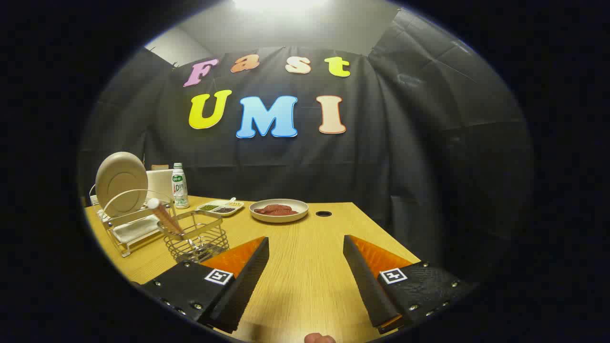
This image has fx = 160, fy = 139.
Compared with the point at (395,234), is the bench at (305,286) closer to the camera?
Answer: yep
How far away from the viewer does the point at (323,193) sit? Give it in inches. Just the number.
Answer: 34.1
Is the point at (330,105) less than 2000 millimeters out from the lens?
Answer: yep
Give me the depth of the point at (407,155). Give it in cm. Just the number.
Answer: 69.2
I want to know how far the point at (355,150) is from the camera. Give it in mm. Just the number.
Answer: 862
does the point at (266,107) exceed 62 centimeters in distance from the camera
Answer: yep
